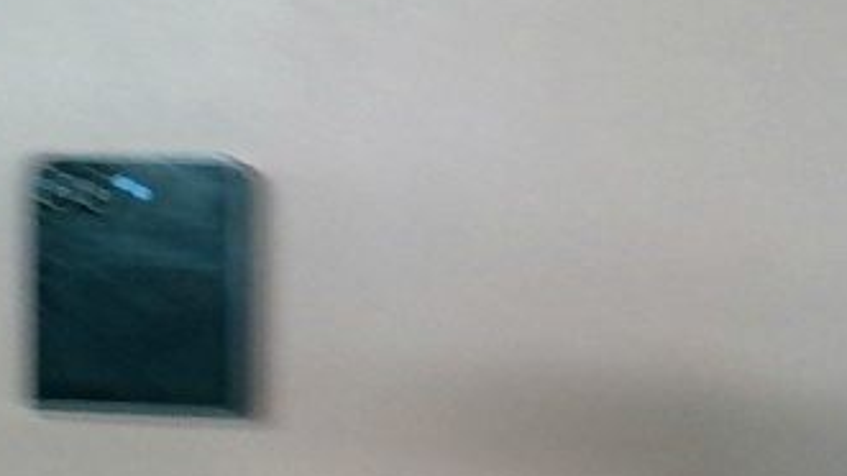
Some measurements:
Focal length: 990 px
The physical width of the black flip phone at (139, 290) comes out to 7.9 centimetres.
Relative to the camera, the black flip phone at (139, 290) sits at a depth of 32.7 centimetres.
